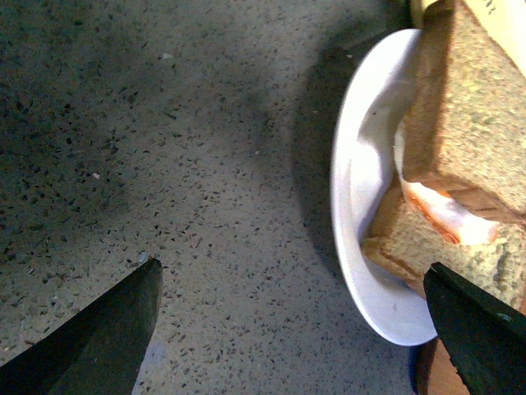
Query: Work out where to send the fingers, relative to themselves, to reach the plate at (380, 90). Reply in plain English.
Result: That's 6.3 cm to the right, 2.9 cm up and 12.7 cm forward.
